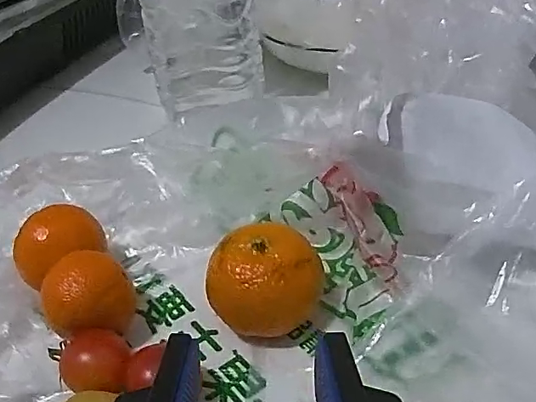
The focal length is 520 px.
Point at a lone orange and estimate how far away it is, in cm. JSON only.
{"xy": [264, 280], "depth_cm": 18.4}
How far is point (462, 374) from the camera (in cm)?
16.6
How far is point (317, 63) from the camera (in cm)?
36.5
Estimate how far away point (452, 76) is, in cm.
19.1
